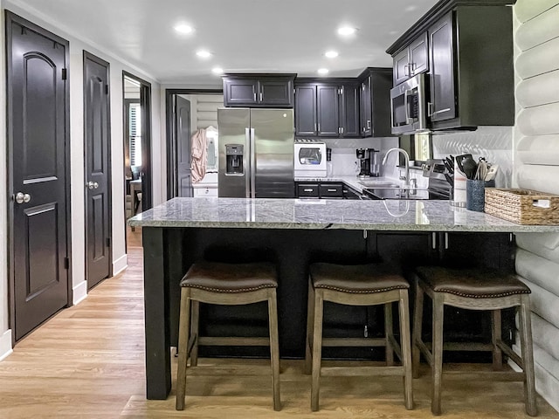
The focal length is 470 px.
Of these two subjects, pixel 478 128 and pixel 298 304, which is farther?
pixel 478 128

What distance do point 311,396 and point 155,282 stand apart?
2.97 feet

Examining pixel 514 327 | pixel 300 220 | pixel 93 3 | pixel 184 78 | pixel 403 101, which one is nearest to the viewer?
pixel 300 220

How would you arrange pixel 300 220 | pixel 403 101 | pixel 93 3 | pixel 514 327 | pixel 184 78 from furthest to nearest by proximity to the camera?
1. pixel 184 78
2. pixel 403 101
3. pixel 93 3
4. pixel 514 327
5. pixel 300 220

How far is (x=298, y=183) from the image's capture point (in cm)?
593

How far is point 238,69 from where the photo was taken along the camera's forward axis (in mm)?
5531

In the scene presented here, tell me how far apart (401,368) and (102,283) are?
10.7 feet

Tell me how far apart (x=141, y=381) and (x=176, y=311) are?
1.33 feet

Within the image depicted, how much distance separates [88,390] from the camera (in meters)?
2.44

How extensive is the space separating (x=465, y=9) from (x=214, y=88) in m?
4.12

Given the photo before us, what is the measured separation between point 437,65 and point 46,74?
277 cm

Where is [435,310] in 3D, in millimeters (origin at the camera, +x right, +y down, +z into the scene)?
(693, 449, 2111)

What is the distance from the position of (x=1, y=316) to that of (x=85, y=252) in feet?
4.14

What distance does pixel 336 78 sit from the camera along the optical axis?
6.05 metres

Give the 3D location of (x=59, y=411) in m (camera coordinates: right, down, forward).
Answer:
(-1.03, 0.95, 2.23)

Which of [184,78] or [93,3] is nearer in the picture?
[93,3]

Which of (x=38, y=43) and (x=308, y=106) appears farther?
(x=308, y=106)

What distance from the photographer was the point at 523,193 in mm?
2354

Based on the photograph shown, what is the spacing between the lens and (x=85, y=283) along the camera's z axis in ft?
13.5

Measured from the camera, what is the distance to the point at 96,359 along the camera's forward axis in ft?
9.25

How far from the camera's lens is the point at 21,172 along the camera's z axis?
10.2 ft

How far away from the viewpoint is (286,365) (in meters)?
2.66

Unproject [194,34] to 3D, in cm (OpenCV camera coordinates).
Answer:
(-71, -146, 396)
